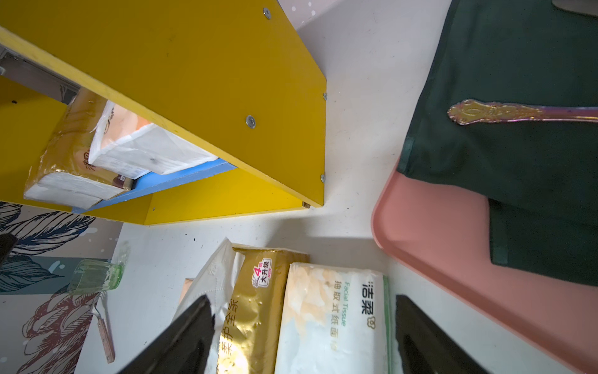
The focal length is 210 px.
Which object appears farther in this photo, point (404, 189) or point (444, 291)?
point (404, 189)

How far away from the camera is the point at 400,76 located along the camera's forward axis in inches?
10.51

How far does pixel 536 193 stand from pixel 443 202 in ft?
0.20

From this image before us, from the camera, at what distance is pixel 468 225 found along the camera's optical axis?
7.28 inches

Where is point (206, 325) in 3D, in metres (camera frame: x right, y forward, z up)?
(-0.040, 0.092, -0.056)

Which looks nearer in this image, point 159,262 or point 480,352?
point 480,352

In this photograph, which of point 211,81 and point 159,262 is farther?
point 159,262

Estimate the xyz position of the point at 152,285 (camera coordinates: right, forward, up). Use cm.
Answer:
(-30.4, 44.4, -19.0)

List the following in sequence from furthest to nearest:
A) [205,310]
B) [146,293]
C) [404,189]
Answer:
[146,293] → [404,189] → [205,310]

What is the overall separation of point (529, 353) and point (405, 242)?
0.10 m

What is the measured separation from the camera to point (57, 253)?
565mm

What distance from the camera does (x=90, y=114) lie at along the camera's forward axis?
244 millimetres

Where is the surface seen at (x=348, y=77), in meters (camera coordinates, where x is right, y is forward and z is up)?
(0.074, 0.314, 0.152)

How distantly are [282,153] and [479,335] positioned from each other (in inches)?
8.45

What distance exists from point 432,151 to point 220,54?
0.655 feet

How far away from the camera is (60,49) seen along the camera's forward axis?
9.1 cm

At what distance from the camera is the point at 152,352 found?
6.6cm

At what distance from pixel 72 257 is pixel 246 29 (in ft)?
2.50

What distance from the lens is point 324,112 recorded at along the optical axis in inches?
12.42

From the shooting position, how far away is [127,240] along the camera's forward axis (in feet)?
1.92

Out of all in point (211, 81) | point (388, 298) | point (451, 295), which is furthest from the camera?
point (388, 298)

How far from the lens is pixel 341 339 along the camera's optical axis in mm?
165

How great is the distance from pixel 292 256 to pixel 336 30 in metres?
0.35
